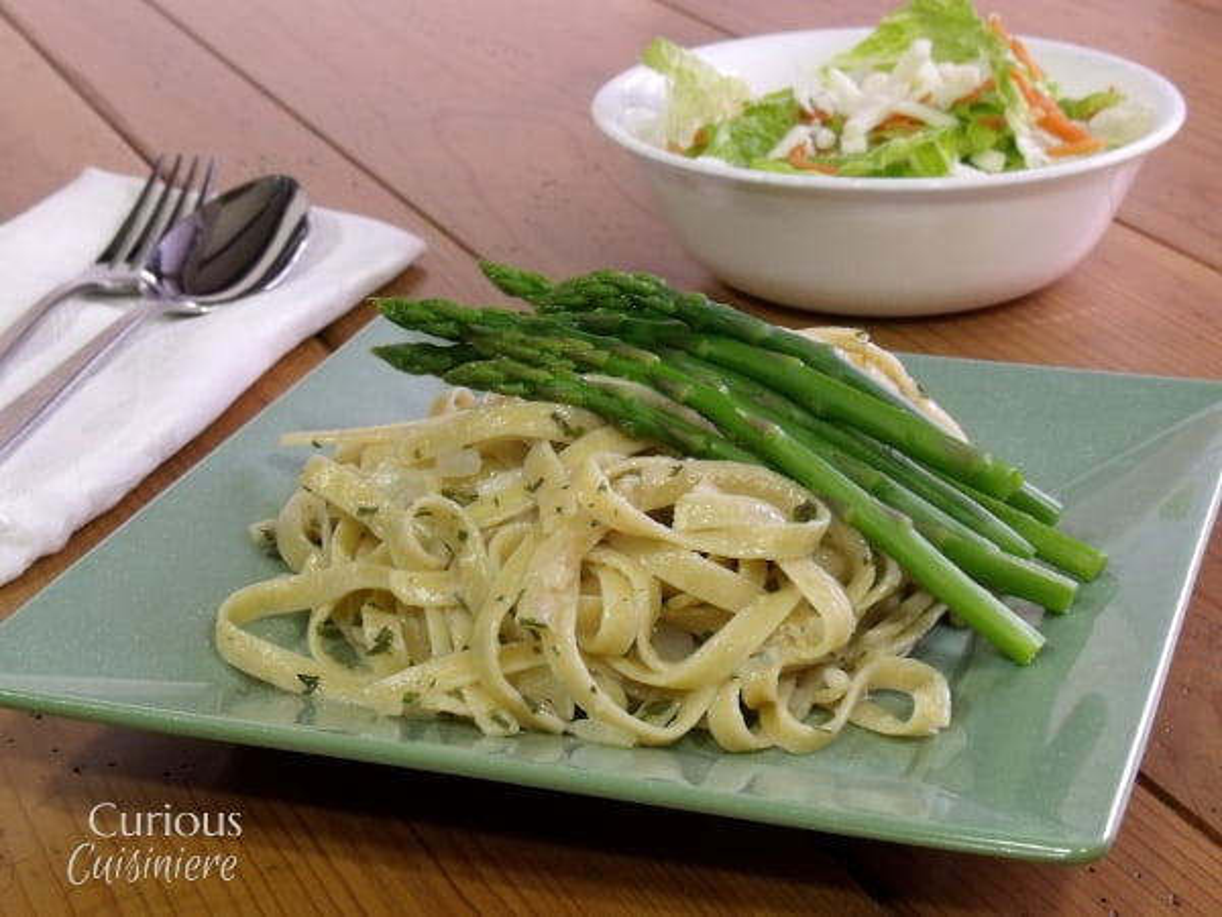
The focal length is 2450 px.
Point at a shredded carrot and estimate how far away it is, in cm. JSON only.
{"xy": [1049, 113], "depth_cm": 68.4}
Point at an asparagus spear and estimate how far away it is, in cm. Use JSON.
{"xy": [772, 453], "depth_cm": 52.0}
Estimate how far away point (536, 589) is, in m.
0.515
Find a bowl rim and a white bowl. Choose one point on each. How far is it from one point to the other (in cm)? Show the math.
Bowl rim: at (901, 186), depth ≈ 62.9 cm
White bowl: at (886, 212), depth ≈ 63.6 cm
Gap in the image plane ≈ 0.7 cm
Depth gap = 63.6 - 62.9 = 0.7 cm
Straight-line distance = sqrt(gap in the image plane^2 + depth gap^2) = sqrt(0.7^2 + 0.7^2) = 1.0 cm
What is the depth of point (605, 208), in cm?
75.6
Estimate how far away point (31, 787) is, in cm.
51.1
